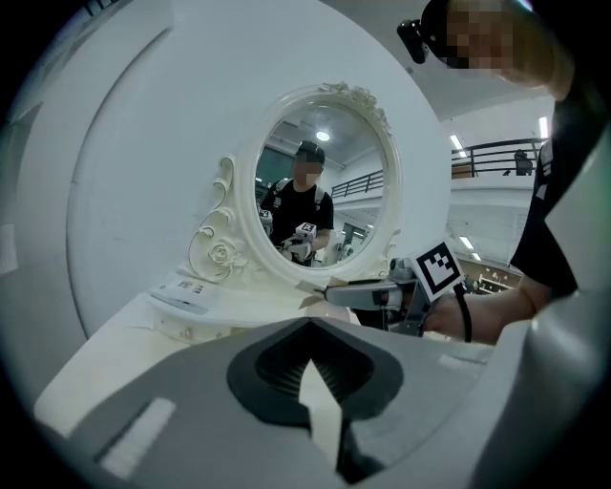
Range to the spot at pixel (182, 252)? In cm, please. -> The distance from the camera to the spot at pixel (182, 252) is 30.1 centimeters.
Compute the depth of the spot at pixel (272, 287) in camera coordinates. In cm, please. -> Measured from the camera, the spot at pixel (272, 287) is 38.7 centimeters away.
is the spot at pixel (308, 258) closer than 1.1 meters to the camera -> Yes.
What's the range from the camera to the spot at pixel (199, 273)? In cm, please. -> The z-distance from the camera to the spot at pixel (199, 273) is 31.0 centimeters.
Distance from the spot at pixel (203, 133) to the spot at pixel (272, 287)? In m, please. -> Measured in 3D, the distance from the spot at pixel (272, 287) to the spot at pixel (203, 133) is 0.457 meters.
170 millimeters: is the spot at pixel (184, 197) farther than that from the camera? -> Yes.
